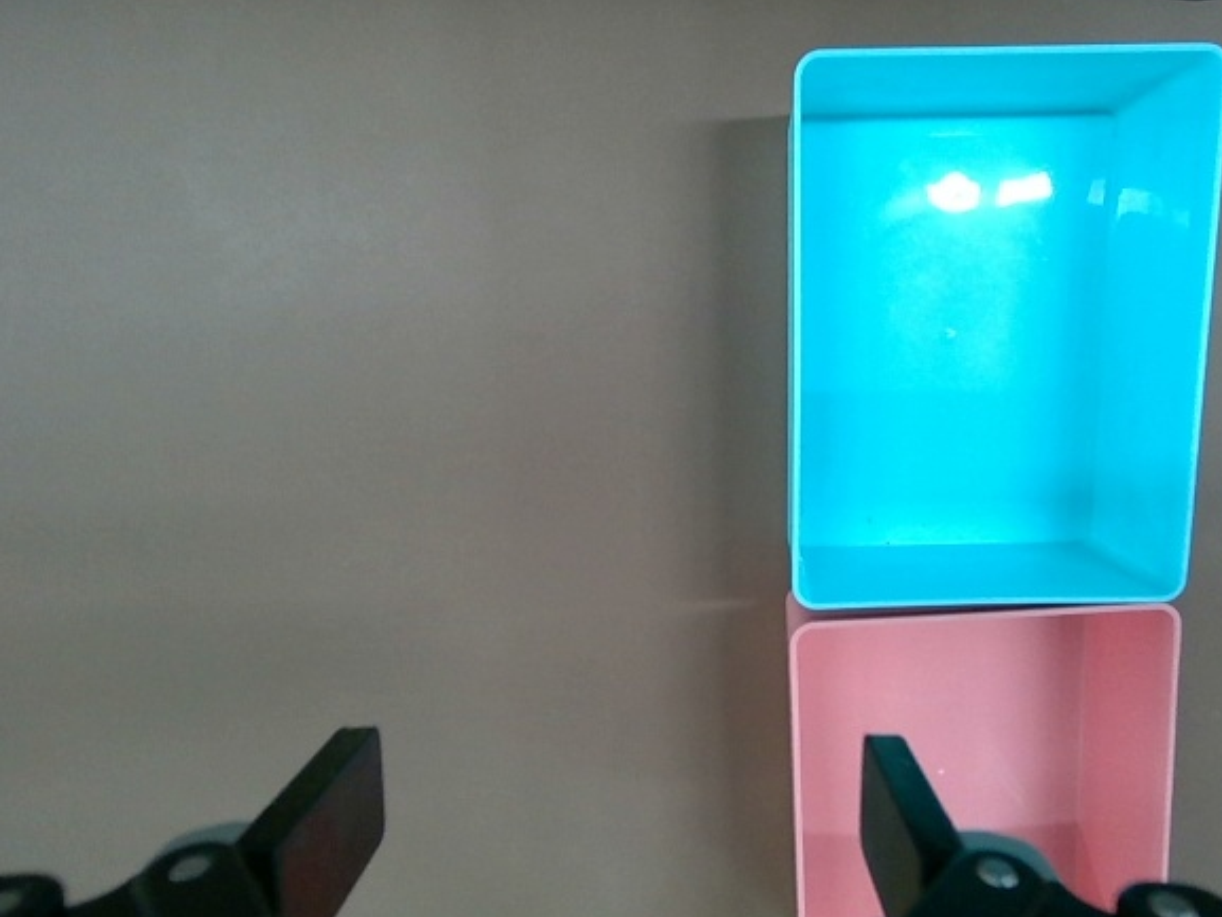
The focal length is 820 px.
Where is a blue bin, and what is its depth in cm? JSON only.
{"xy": [1004, 208], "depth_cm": 55.7}
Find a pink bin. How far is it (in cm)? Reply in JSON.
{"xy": [1038, 714], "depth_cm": 61.1}
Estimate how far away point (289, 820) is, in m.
0.117
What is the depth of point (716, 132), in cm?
55.1
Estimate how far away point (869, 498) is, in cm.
58.9
